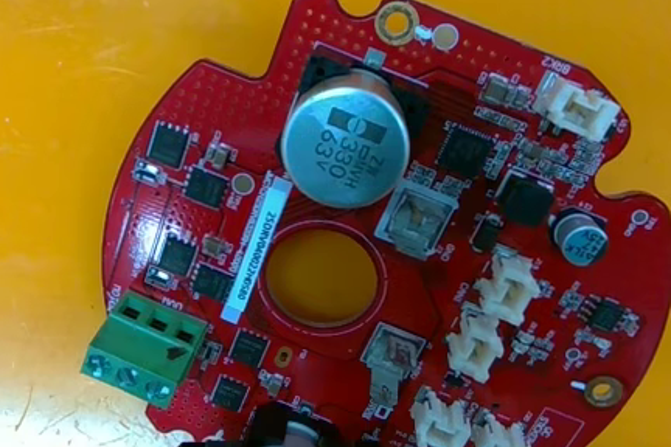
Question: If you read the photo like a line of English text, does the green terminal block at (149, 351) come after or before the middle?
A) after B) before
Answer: B

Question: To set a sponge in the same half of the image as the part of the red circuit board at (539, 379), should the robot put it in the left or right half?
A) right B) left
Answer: A

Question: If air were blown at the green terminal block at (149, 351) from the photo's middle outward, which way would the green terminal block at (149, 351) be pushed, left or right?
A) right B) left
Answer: B

